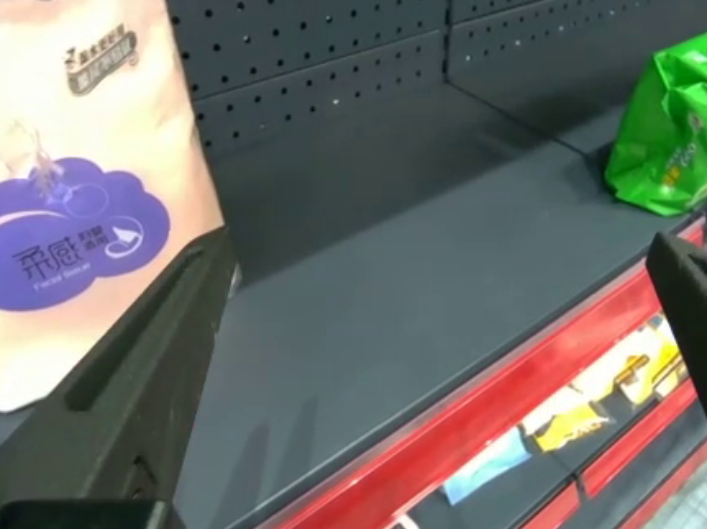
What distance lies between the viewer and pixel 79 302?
288mm

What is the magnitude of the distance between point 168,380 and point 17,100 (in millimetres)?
183

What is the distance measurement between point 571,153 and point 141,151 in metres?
0.346

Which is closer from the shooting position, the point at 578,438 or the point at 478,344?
the point at 478,344

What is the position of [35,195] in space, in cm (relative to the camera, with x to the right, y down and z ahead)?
(-13.7, -3.0, 24.9)

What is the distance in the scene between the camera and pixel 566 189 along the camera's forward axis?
41.8cm

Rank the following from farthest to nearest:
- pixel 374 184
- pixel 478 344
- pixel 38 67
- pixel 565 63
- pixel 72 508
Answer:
pixel 565 63
pixel 374 184
pixel 478 344
pixel 38 67
pixel 72 508

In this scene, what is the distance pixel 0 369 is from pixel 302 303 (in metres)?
0.159

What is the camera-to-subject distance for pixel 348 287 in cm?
35.8

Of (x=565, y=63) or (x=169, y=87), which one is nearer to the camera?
(x=169, y=87)

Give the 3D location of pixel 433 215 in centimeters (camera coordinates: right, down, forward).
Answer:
(6.1, -3.7, 40.8)

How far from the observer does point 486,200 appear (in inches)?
16.34

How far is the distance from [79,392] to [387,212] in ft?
1.112

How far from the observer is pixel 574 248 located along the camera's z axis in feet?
1.204

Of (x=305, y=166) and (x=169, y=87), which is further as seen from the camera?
(x=305, y=166)

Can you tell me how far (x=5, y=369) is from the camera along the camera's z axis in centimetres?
28.6

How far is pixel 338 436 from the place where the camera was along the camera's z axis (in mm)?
279

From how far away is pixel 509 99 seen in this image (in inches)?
21.11

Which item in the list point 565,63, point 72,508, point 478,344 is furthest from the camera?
point 565,63

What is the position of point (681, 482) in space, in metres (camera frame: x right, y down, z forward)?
(0.669, 0.446, 1.044)

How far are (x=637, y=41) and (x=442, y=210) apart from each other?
41.8 centimetres

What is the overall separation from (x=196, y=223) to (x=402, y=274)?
0.439 feet

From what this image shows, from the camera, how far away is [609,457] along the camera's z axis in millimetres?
703
